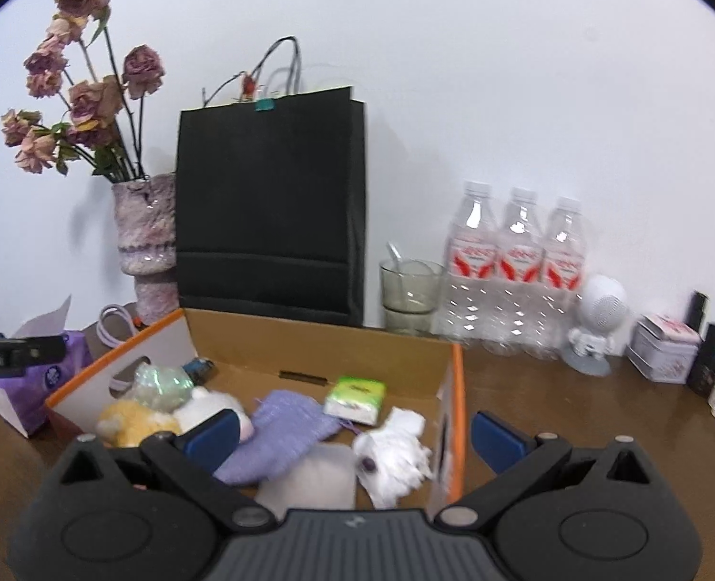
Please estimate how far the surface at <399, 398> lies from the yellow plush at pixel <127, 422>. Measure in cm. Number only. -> 27.5
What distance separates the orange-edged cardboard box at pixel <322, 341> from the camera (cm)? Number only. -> 38.0
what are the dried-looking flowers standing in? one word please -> vase
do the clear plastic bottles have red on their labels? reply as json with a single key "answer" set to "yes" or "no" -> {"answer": "yes"}
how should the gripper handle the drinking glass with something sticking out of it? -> grip it gently around the sides and keep it upright so it doesn't crack or tip.
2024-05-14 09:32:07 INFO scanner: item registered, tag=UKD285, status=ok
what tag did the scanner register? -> the tag is UKD285
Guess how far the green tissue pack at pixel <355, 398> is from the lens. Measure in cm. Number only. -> 31.8
